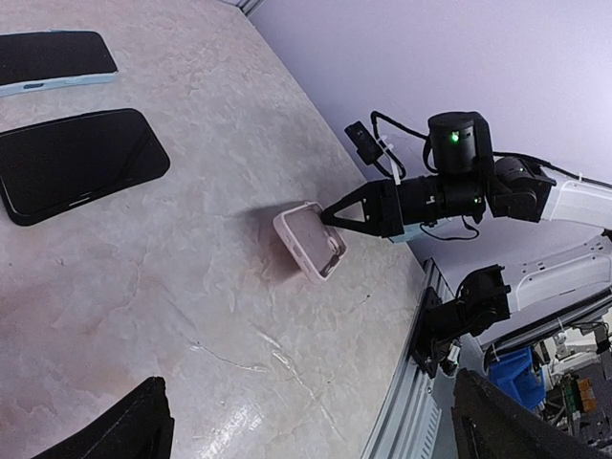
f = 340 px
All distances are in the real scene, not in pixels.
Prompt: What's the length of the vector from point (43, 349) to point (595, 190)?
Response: About 55.9 cm

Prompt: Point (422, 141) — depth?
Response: About 65.2 cm

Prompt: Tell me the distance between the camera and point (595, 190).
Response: About 31.6 cm

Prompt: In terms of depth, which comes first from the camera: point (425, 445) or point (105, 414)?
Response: Point (105, 414)

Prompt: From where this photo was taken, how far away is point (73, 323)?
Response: About 17.0 cm

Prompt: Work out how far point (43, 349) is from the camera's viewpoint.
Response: About 14.8 cm

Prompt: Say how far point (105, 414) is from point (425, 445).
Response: About 44.2 cm

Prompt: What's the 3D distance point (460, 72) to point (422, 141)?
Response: About 16.5 cm

